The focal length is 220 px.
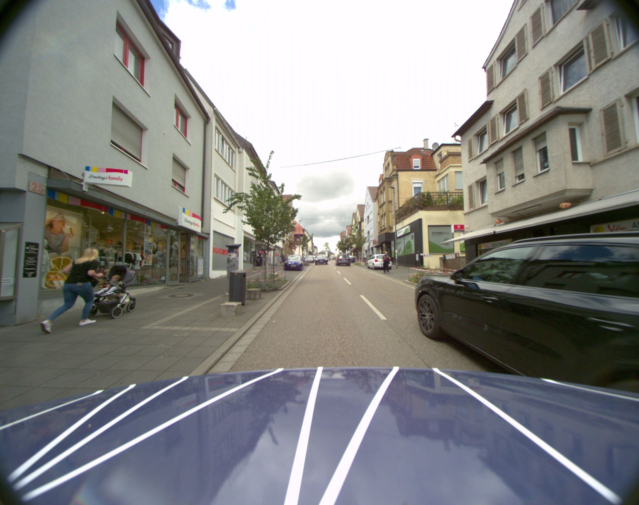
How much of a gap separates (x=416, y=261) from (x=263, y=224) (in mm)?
16266

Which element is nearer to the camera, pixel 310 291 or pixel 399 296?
pixel 399 296

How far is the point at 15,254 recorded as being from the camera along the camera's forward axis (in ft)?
14.9

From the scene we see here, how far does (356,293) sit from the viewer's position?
944 centimetres

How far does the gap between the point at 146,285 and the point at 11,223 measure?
4.69m

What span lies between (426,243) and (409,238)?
3.06 meters

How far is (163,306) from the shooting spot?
6890 mm

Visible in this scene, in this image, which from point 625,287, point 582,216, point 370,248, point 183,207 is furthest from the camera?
point 370,248

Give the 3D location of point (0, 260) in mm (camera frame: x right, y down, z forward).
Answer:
(-6389, 114, 4482)

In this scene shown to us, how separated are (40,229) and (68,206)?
0.90 meters

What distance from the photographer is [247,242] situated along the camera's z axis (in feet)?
69.4

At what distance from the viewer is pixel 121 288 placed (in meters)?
5.38

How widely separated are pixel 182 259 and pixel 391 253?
25706 mm

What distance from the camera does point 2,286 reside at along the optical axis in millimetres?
4494

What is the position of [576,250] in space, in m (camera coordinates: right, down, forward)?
(9.11, -0.16, 7.98)

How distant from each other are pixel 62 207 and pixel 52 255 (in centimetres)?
185

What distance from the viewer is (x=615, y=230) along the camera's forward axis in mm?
7030

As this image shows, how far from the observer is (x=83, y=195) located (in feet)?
18.0

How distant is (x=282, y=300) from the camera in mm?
8319

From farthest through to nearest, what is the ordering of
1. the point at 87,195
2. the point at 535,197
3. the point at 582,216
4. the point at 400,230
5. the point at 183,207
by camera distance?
the point at 400,230
the point at 183,207
the point at 535,197
the point at 582,216
the point at 87,195

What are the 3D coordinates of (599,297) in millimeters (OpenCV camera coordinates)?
(2103, 321, 1693)

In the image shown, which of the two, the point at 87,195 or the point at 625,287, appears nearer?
the point at 625,287

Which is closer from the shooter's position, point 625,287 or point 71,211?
point 625,287
